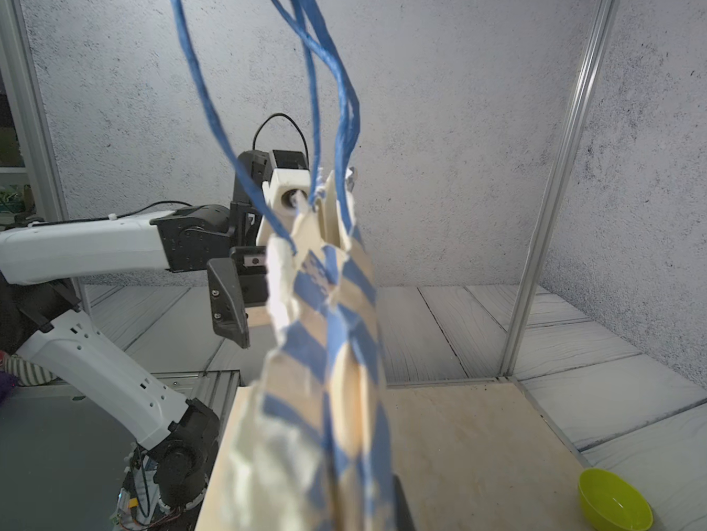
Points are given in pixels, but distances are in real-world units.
> how far away is point (1, 501) from point (681, 409)
Round it.
105 cm.
> Need depth of point (590, 392) from the camera. Round it.
67 cm.
> Estimate depth: point (411, 351). Round it.
86 cm.
> Of point (113, 348) and point (395, 230), is the latter farther from the camera? Return a boolean.
True
> Point (681, 409) is how far from the camera? Round it.
52 cm.
